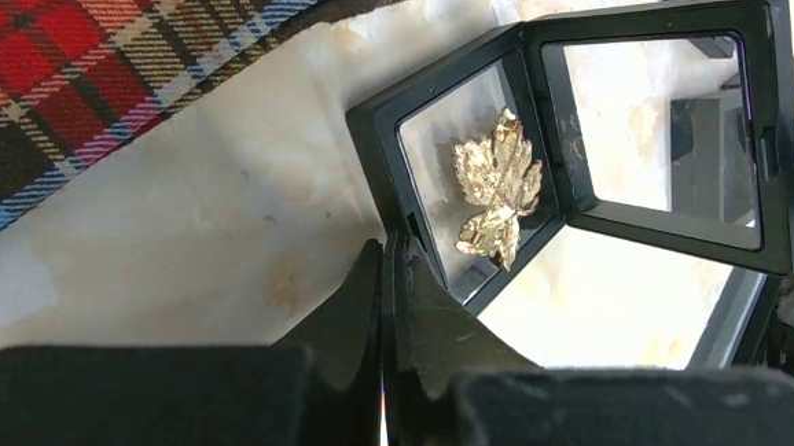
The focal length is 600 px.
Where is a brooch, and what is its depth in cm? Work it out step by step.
Location: (496, 185)
Edge pixels: (495, 127), (502, 268)
Size in the image = √((502 - 495)² + (268 - 127)²) = 141 px
Physical size ≈ 4.1 cm
Distance from the camera = focal length · physical size / size in the image = 600 · 4.1 / 141 = 17.4 cm
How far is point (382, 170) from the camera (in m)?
0.146
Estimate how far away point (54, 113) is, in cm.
9.1
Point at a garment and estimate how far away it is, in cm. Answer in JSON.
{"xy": [7, 24], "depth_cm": 8.6}
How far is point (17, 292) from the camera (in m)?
0.099
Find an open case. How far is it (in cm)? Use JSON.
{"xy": [653, 25], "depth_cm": 14.3}
